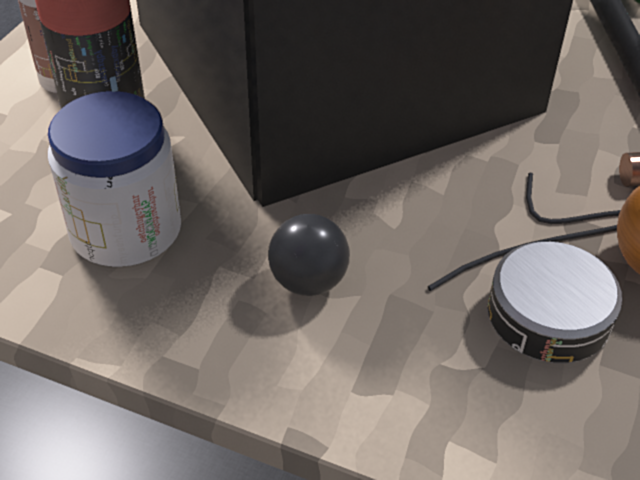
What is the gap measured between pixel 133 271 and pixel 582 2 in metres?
0.533

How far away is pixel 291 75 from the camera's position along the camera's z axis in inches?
25.21

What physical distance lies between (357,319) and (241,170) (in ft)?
0.528

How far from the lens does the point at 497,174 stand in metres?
0.746

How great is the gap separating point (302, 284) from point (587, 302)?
188 millimetres

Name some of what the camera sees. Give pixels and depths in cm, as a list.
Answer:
- jar [114,178]: 61.0 cm

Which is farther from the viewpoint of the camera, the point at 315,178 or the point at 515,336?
the point at 315,178

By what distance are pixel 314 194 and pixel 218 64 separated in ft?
0.407

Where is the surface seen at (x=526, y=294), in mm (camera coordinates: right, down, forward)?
(136, 36, 614)

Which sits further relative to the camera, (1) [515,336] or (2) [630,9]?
(2) [630,9]

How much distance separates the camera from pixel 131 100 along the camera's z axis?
0.642 metres

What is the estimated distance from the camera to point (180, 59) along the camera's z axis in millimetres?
785

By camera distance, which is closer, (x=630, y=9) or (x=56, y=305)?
(x=56, y=305)

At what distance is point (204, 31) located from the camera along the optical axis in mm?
693

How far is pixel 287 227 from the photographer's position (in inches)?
24.76

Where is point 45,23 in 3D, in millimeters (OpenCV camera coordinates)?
(-197, -156, 671)

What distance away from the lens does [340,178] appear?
0.736m

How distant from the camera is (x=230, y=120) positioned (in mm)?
706
